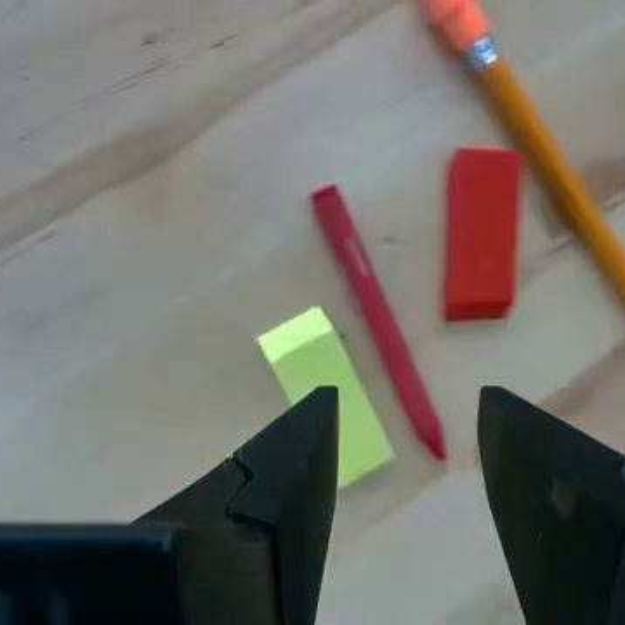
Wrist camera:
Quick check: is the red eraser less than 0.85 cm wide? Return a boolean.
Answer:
false
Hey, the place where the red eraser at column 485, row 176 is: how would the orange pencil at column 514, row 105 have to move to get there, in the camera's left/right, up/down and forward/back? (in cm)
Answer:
0.8 left, 2.0 down, 0.1 forward
